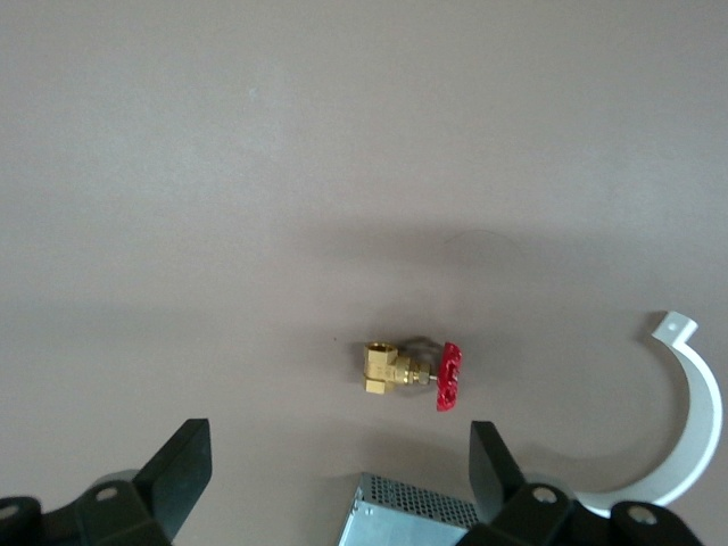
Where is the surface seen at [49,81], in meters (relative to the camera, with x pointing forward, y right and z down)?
(0.316, -0.230, -0.142)

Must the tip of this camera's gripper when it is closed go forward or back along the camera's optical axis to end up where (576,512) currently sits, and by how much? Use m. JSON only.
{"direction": "back", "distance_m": 0.063}

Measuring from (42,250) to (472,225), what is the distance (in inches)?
13.09

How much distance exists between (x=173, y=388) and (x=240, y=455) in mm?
79

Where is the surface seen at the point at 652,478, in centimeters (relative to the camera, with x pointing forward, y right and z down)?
(37.6, 24.5, 17.3)

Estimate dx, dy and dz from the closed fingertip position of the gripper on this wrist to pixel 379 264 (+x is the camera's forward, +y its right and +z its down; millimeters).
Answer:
(182, 19, -73)

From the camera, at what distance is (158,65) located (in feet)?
1.039

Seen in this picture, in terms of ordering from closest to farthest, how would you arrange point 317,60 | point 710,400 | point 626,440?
point 317,60, point 710,400, point 626,440

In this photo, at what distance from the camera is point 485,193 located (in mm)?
339

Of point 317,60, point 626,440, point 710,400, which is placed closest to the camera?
point 317,60

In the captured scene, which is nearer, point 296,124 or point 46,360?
point 296,124

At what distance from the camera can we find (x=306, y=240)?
1.119ft

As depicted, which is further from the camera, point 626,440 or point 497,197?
point 626,440

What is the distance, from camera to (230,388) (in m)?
0.359

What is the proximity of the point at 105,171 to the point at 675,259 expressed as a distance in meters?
0.450

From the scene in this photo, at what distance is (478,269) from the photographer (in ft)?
1.144

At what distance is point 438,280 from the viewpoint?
0.349 m

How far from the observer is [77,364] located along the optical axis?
0.352 meters

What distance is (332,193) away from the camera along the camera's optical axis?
13.23 inches

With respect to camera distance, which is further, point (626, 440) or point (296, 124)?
point (626, 440)

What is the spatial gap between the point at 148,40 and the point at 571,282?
14.47 inches

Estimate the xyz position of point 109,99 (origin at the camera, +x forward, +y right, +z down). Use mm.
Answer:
(320, -189, -130)

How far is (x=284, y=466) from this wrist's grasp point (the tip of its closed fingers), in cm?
23.8

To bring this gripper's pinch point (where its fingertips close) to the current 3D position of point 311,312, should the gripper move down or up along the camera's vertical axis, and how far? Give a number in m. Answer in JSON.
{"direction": "up", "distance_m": 0.035}

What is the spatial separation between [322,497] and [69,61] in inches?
15.43

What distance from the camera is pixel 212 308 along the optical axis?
34.8cm

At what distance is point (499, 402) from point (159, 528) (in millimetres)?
325
